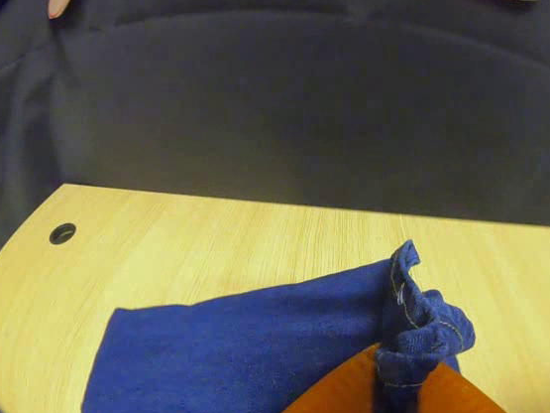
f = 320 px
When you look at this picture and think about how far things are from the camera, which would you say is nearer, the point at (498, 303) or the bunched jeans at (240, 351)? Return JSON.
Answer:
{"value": "bunched jeans at (240, 351)"}
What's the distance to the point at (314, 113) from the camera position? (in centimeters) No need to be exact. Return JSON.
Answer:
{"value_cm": 36}
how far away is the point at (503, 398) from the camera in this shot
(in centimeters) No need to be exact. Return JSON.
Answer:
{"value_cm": 18}
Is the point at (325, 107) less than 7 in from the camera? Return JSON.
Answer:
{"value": false}
